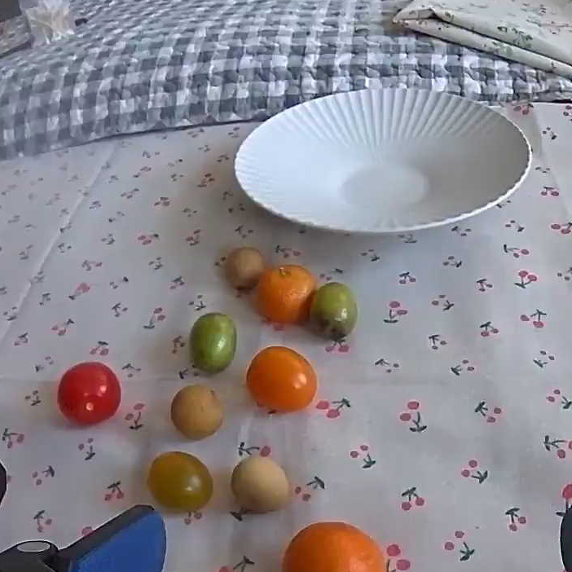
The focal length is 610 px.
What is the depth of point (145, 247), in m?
0.434
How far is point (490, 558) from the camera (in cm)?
26.0
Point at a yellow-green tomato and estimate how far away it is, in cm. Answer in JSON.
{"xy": [180, 481], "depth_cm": 27.5}
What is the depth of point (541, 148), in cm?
48.5
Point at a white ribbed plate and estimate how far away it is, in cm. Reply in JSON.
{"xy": [397, 158], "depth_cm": 47.5}
